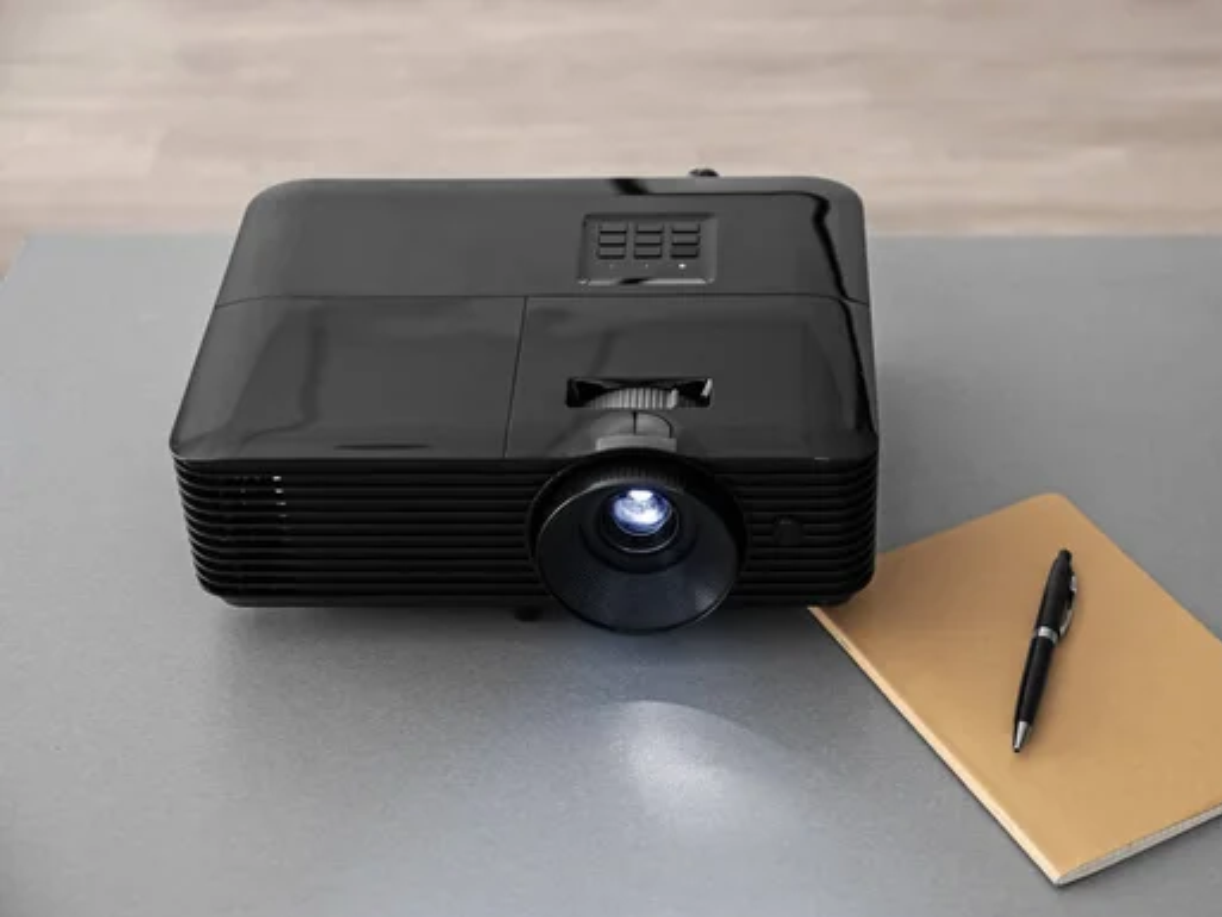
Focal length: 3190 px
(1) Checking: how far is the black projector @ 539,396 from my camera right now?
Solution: ~140.5 cm
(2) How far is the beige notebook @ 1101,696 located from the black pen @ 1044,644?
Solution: ~3.4 cm
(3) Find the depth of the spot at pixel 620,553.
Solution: ~141.5 cm
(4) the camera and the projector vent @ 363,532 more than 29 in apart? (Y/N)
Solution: Y
